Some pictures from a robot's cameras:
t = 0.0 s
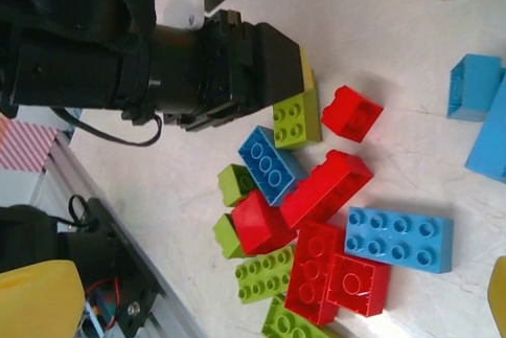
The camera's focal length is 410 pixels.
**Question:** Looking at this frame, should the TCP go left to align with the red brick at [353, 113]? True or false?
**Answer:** false

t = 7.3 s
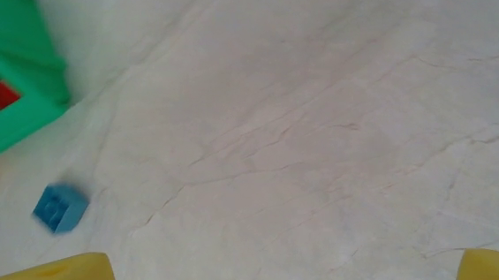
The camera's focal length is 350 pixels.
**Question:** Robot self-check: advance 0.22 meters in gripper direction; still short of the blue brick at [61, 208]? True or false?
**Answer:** false

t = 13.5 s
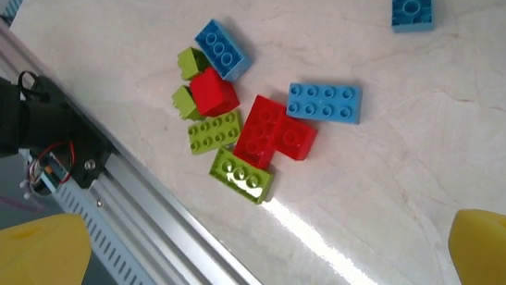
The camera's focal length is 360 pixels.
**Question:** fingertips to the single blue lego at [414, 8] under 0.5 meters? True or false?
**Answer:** true

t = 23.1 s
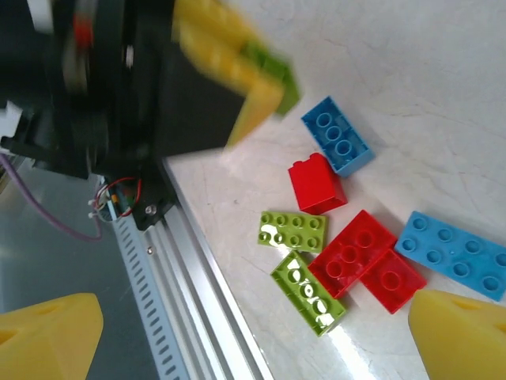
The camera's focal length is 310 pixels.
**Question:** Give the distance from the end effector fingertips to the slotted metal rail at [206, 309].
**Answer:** Close to 0.247 meters.

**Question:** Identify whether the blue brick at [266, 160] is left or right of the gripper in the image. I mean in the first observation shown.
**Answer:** Confirmed: left.

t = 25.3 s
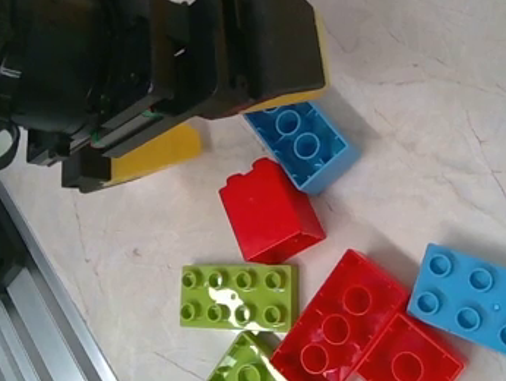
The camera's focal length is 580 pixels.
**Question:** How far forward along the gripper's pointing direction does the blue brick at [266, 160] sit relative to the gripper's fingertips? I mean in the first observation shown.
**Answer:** I'd say 0.223 meters.

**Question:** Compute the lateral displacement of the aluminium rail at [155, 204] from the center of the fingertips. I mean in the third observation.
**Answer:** For the aluminium rail at [155, 204]: 0.124 meters left.

